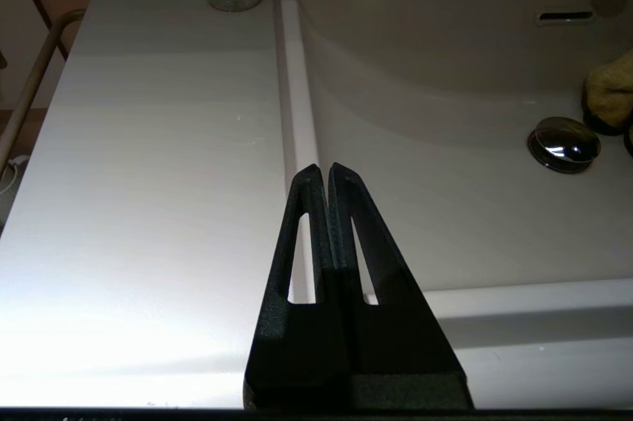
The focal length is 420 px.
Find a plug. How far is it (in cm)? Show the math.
Position in the image: (564, 145)
Opposite edges: (535, 127), (591, 162)
Apparent size = sqrt((591 - 535)^2 + (162 - 127)^2) = 66 px
Real size: about 6.9 cm
Distance = focal length * real size / apparent size = 420 * 6.9 / 66 = 43.9 cm
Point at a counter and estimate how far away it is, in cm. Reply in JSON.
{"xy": [146, 185], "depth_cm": 39.8}
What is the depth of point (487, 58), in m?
0.519
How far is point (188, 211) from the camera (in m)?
0.383
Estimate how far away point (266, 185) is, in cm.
40.2
